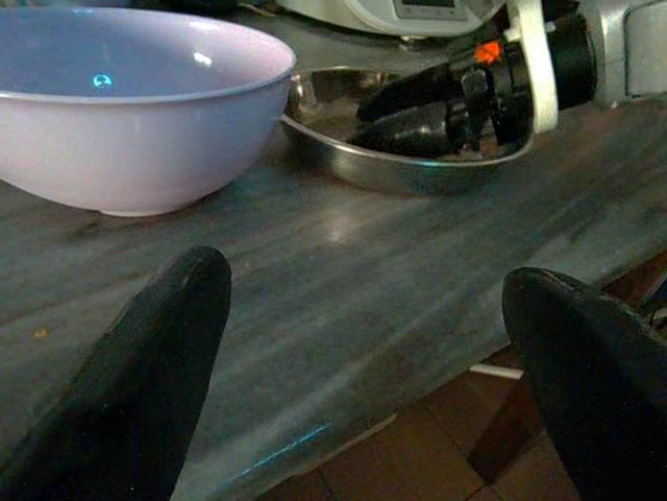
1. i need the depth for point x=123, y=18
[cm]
21.7 centimeters
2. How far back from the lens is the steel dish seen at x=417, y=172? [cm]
22.0 centimeters
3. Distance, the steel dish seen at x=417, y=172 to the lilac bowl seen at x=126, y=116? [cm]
14.0 centimeters
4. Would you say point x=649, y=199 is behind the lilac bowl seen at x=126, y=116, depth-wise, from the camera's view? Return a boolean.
True
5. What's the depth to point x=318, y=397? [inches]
5.5 inches
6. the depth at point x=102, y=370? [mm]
60 millimeters
